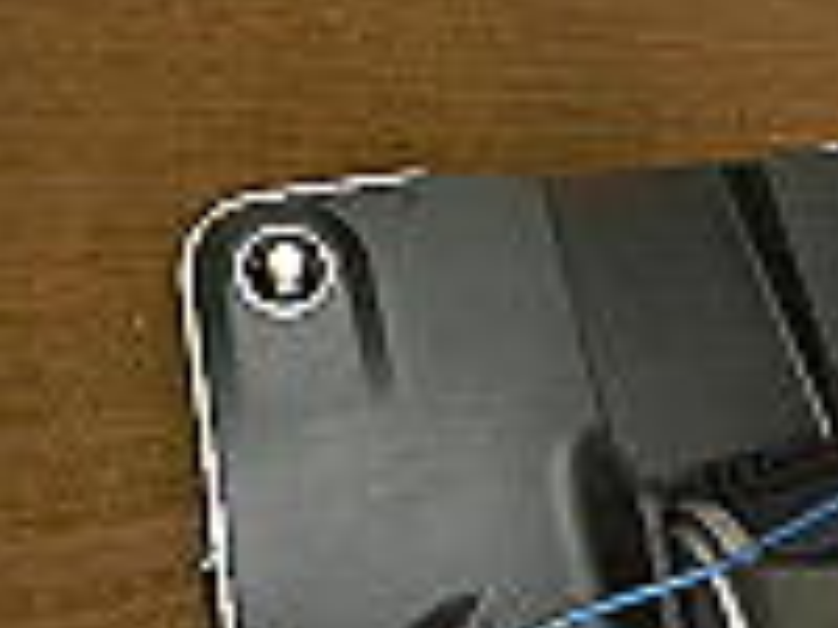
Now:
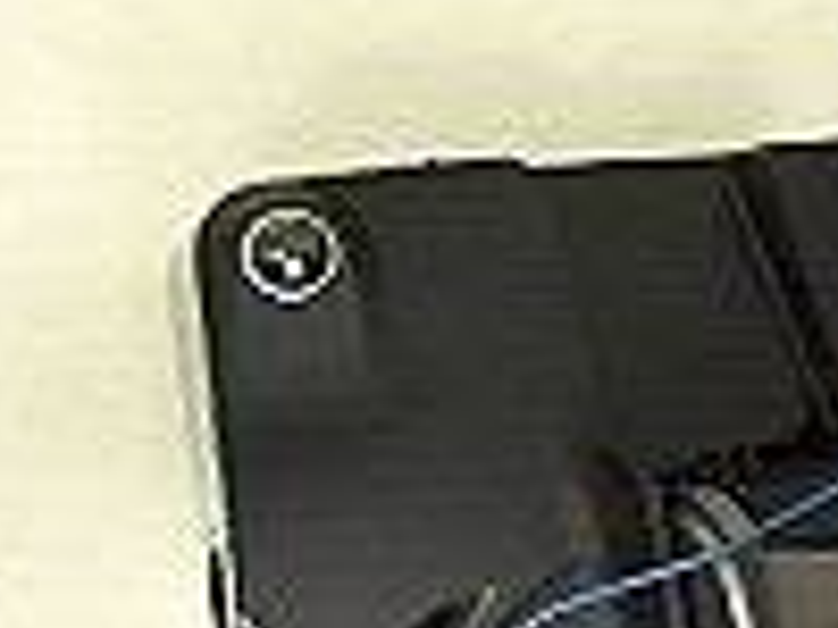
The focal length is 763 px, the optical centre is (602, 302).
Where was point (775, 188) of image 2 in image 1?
[772, 200]
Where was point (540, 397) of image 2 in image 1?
[536, 412]
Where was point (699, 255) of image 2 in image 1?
[697, 265]
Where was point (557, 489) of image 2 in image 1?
[553, 505]
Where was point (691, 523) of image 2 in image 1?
[690, 539]
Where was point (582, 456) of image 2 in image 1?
[578, 471]
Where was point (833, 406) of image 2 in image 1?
[830, 417]
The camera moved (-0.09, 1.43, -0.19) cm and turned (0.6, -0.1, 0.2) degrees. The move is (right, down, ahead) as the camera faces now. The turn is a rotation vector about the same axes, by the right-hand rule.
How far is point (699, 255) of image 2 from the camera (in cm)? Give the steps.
Match in image 1: (697, 265)
Lens distortion: small
Corrected for the turn = (697, 265) rotated by (-0.6, 0.1, -0.2) degrees = (698, 273)
Disparity in y = 273 - 255 = 18 px
Pixels from centre = 273 - 302 = -29 px
Depth = (focal length · move down - pixels from centre · move ahead) / disparity = (763 · 1.43 - (-29) · (-0.19)) / 18 = (1091.09 - 5.51) / 18 = 1085.58 / 18 = 60.3 cm
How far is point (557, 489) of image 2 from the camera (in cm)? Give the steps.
Match in image 1: (553, 505)
Lens distortion: small
Corrected for the turn = (553, 505) rotated by (-0.6, 0.1, -0.2) degrees = (555, 514)
Disparity in y = 514 - 489 = 25 px
Pixels from centre = 514 - 302 = 212 px
Depth = (focal length · move down - pixels from centre · move ahead) / disparity = (763 · 1.43 - 212 · (-0.19)) / 25 = (1091.09 - (-40.28)) / 25 = 1131.37 / 25 = 45.3 cm
